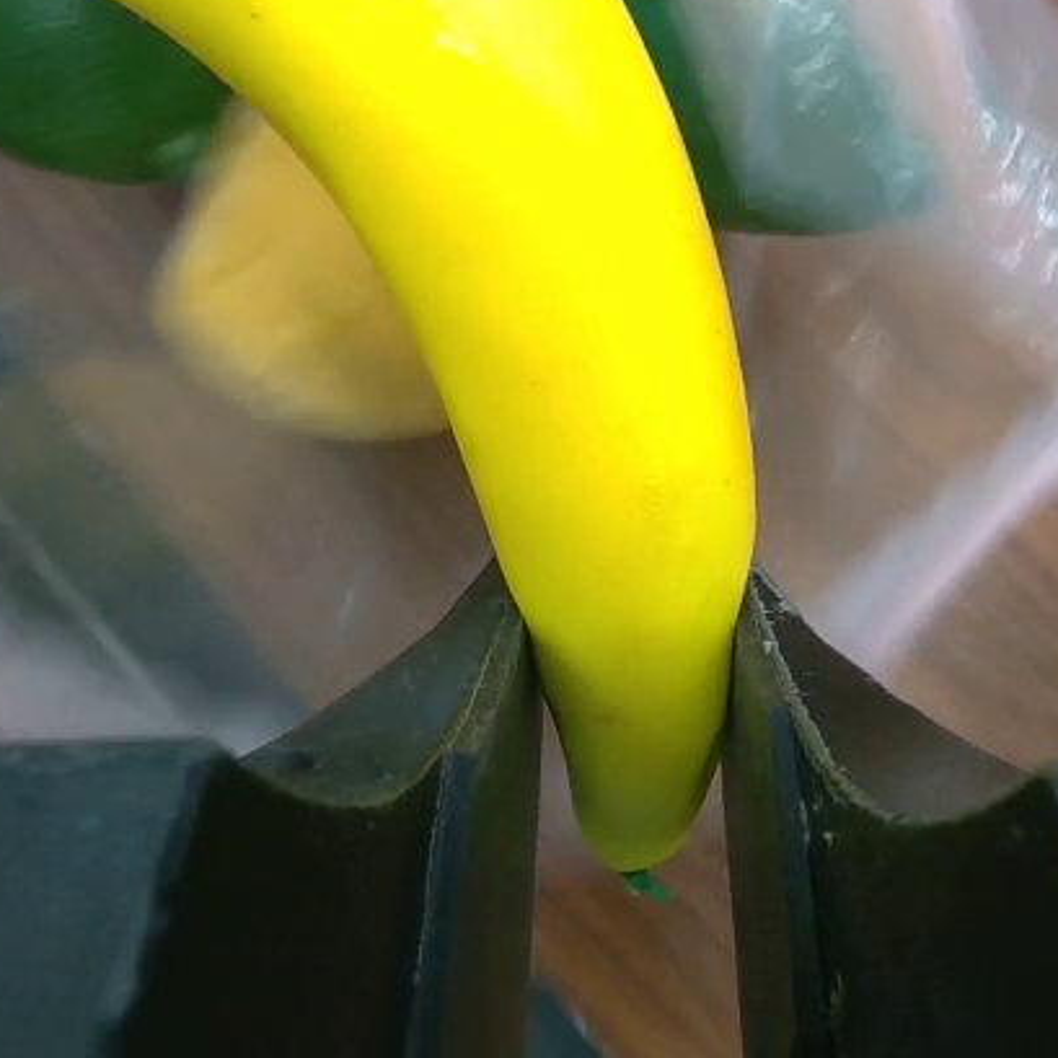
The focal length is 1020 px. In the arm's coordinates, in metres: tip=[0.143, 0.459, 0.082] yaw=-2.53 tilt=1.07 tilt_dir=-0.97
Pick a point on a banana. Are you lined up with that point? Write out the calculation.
Banana: at (547, 334)
Spot straight below the gripper: (634, 575)
Offset right in the picture ≈ -0.008 m
Offset up in the picture ≈ 0.017 m
Picture right, in the arm's axes = (cos(yaw), sin(yaw)) = (cos(-2.53), sin(-2.53)) = (-0.819, -0.574)
Picture up, in the arm's axes = (-sin(yaw), cos(yaw)) = (0.574, -0.819)
Move = offset right · picture right + offset up · picture up = -0.008 · (-0.819, -0.574) + 0.017 · (0.574, -0.819) = (0.016, -0.009) m
Goal = tip + move = (0.143, 0.459) + (0.016, -0.009) = (0.159, 0.450) m
Distance to move = √(0.016² + (-0.009)²) = 0.018 m
Lined up (within 0.02 m)? 0.018 < 0.02, so yes
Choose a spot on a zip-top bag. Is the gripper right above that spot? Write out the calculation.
Zip-top bag: at (1012, 231)
Spot straight below the gripper: (634, 575)
Offset right in the picture ≈ 0.086 m
Offset up in the picture ≈ 0.085 m
Picture right, in the arm's axes = (cos(yaw), sin(yaw)) = (cos(-2.53), sin(-2.53)) = (-0.819, -0.574)
Picture up, in the arm's axes = (-sin(yaw), cos(yaw)) = (0.574, -0.819)
Move = offset right · picture right + offset up · picture up = 0.086 · (-0.819, -0.574) + 0.085 · (0.574, -0.819) = (-0.022, -0.119) m
Goal = tip + move = (0.143, 0.459) + (-0.022, -0.119) = (0.121, 0.340) m
Distance to move = √((-0.022)² + (-0.119)²) = 0.121 m
Lined up (within 0.02 m)? 0.121 ≥ 0.02, so no
